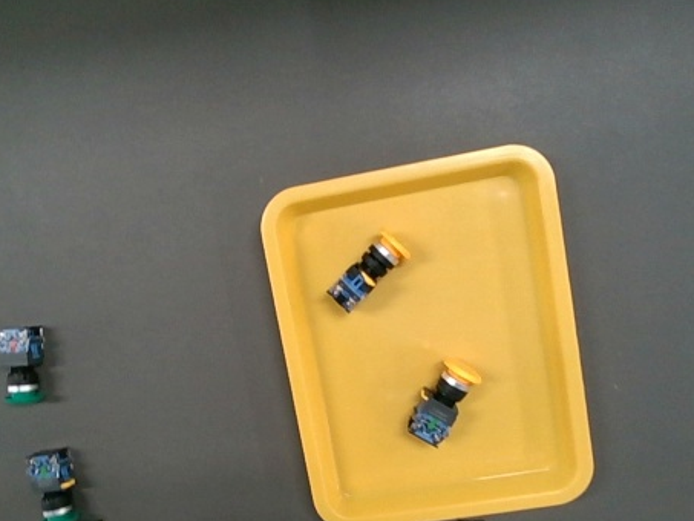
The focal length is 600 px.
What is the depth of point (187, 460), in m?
0.62
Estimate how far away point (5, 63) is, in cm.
58.7
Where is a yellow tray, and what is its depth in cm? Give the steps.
Position in the image: (480, 294)
Edges: (287, 365), (574, 318)
Apparent size = sqrt((574 - 287)**2 + (365 - 318)**2) = 291 px
Real size ~ 26.6 cm
Depth = focal length * real size / apparent size = 600 * 26.6 / 291 = 54.8 cm
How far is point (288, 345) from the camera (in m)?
0.56
